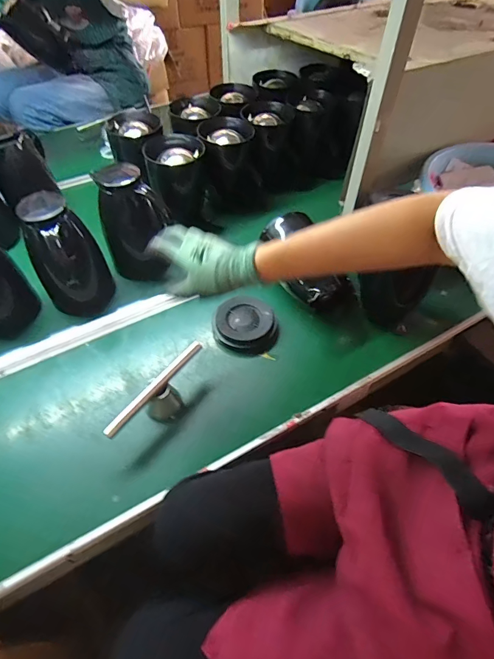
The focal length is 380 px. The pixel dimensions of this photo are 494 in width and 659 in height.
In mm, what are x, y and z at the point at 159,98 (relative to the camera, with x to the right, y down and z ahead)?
(-463, -1212, 1985)

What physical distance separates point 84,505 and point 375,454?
42.2 cm

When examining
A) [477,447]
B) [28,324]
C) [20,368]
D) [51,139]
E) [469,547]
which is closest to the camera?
[469,547]

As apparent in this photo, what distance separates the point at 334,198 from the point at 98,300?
2.244 feet

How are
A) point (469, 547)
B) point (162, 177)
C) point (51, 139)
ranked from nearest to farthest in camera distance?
point (469, 547)
point (162, 177)
point (51, 139)

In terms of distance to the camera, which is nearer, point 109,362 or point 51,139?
point 109,362

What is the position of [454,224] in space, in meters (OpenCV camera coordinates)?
(0.193, -0.098, 0.353)

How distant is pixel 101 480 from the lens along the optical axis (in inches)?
22.92

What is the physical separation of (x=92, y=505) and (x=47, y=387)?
8.89 inches

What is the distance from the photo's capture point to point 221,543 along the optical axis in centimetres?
49.3

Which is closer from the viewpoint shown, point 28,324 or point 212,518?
point 212,518

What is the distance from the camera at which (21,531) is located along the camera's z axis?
0.536 metres

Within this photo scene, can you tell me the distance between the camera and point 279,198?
1002 millimetres

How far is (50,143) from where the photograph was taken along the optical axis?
1186 millimetres

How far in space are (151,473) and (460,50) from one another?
1027 millimetres

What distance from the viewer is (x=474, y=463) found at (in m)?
0.420

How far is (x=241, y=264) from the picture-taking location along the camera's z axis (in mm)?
457

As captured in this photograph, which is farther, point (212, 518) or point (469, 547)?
point (212, 518)

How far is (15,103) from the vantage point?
115.4 centimetres

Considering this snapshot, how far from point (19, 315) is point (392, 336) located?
0.747m

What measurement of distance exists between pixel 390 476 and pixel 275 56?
1.122 m

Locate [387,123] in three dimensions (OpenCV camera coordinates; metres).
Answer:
(0.412, -0.601, 1.106)

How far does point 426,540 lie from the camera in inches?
15.85
